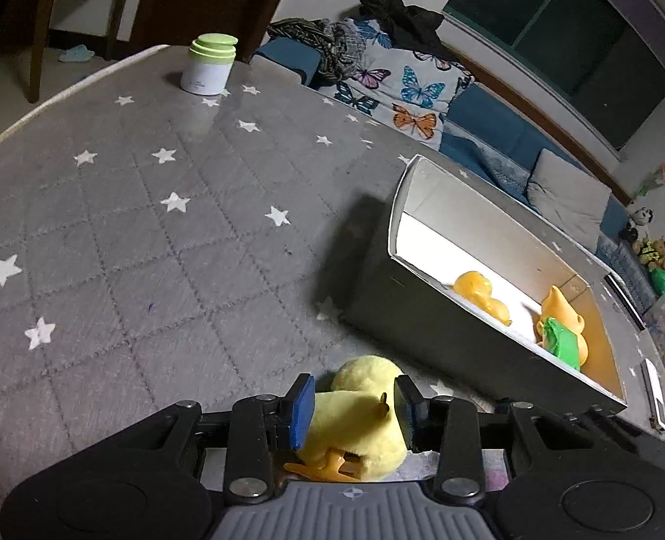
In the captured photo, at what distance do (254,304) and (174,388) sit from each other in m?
0.08

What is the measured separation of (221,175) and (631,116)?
3452 millimetres

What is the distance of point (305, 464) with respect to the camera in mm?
157

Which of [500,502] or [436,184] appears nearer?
[500,502]

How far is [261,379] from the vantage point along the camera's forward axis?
0.21 metres

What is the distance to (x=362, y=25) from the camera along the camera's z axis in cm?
138.4

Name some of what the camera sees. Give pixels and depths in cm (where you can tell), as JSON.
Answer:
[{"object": "grey white-lined cardboard box", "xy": [391, 225], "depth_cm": 24.0}, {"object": "grey star-patterned quilted tabletop", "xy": [132, 225], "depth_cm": 23.8}, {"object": "fluffy yellow plush duck", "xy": [356, 425], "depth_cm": 15.6}, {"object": "green-lidded white jar", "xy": [208, 66], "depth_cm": 37.9}, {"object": "green block", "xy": [562, 339], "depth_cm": 28.2}, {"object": "orange rubber duck", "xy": [479, 293]}]

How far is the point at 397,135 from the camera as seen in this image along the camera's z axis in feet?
1.91

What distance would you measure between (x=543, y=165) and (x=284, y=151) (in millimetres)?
1970

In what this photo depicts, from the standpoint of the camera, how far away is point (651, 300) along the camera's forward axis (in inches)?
61.88

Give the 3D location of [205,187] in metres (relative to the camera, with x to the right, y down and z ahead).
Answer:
(-0.110, -0.072, 0.296)

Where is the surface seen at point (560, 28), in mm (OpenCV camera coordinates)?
(1647, -1867, 1866)

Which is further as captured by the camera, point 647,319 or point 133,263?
point 647,319

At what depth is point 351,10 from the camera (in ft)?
5.11

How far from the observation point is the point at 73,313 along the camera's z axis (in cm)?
17.7

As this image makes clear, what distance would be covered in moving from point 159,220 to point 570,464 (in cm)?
27.9

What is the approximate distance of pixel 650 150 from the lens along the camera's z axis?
6.542 ft

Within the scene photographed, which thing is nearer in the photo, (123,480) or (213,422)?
(123,480)
